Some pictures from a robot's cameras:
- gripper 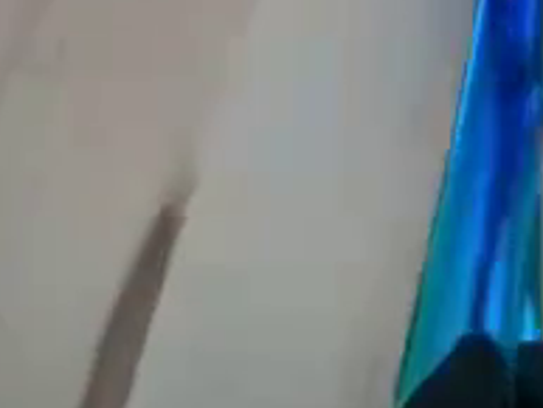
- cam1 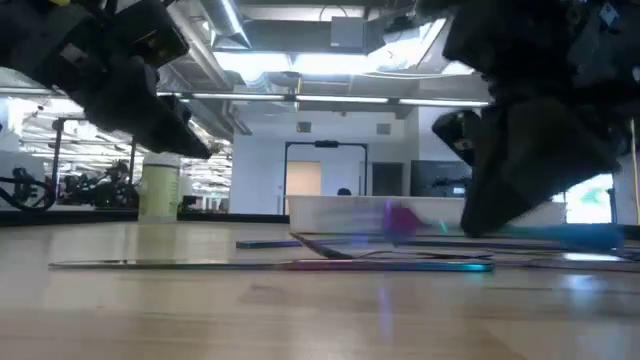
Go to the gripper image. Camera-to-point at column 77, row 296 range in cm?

approx. 12.9 cm

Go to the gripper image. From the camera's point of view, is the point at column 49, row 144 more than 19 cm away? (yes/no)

no

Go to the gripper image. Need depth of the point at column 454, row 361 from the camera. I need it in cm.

approx. 9.6 cm

